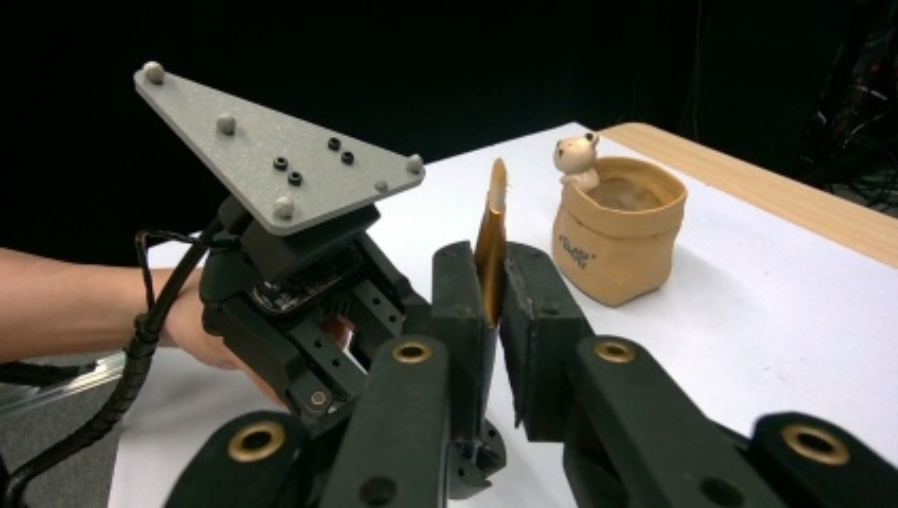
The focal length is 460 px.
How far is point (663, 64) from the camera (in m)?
1.267
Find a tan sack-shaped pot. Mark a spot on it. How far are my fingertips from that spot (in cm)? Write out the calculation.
Where the fingertips would meet: at (484, 280), depth ~ 11.2 cm
Tan sack-shaped pot: at (615, 227), depth ~ 27.4 cm
Forward = object depth - fingertip depth = 27.4 - 11.2 = 16.2 cm
Right of the fingertips ~ 9.1 cm
Down from the fingertips ~ -2.2 cm
Distance = sqrt(forward**2 + right**2 + down**2) = sqrt(16.2**2 + 9.1**2 + (-2.2)**2) = 18.7 cm
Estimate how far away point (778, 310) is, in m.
0.294
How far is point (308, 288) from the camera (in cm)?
18.0
